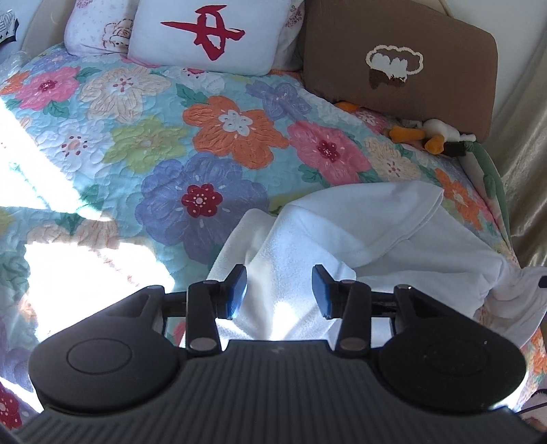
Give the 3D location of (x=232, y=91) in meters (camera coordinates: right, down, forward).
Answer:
(-0.084, -0.228, 0.445)

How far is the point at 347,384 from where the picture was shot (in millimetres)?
46

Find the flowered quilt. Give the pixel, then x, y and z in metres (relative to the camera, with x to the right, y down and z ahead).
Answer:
(170,143), at (-0.150, -0.095, 0.331)

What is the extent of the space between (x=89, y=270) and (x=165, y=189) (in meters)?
0.136

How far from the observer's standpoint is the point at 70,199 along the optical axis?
8.80 inches

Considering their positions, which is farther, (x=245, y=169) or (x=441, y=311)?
(x=245, y=169)

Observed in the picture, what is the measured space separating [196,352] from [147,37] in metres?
0.574

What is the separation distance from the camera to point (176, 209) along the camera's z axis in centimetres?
27.4

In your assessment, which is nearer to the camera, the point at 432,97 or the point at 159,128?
the point at 159,128

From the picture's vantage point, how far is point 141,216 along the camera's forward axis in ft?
0.827

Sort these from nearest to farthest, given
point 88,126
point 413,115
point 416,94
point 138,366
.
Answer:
point 138,366 < point 88,126 < point 416,94 < point 413,115

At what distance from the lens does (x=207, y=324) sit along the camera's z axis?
0.231 ft

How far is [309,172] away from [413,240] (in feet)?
0.605

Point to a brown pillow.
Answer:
(400, 65)

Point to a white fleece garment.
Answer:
(359, 232)

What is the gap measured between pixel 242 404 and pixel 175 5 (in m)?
0.595

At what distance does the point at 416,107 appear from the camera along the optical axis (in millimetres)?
558

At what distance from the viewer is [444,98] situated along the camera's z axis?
0.531 m

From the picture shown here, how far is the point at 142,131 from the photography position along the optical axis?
33.0 centimetres

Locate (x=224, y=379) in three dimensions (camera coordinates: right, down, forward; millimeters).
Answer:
(-12, 39, 48)
